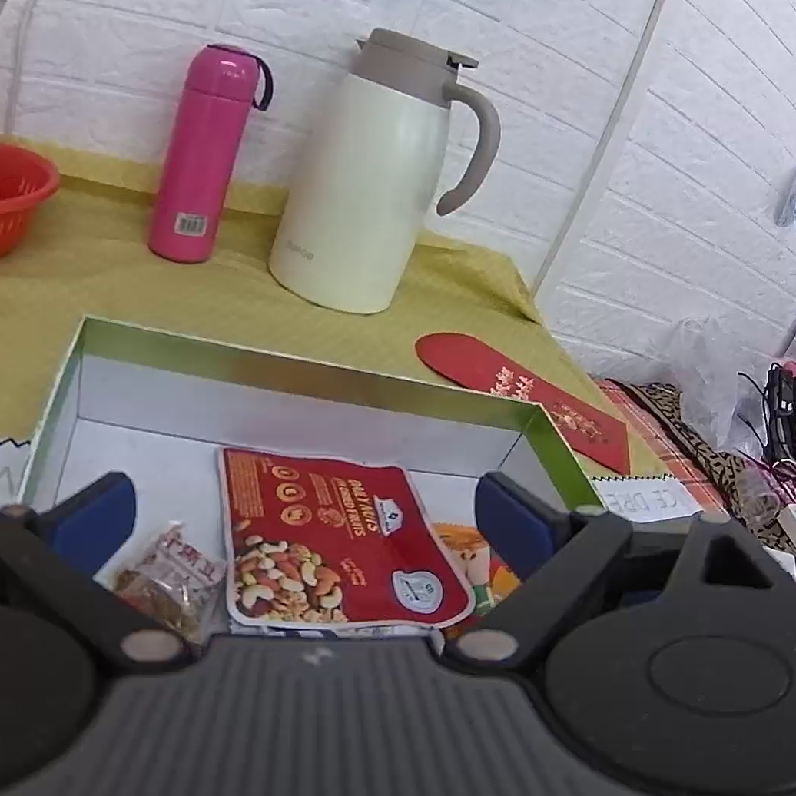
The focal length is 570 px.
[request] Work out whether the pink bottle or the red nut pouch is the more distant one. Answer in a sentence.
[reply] From the camera's viewpoint, the farther of the pink bottle and the red nut pouch is the pink bottle.
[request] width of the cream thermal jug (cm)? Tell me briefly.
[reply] The cream thermal jug measures 14.7 centimeters across.
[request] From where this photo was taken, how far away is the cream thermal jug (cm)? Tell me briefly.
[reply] The cream thermal jug sits 48.6 centimeters from the camera.
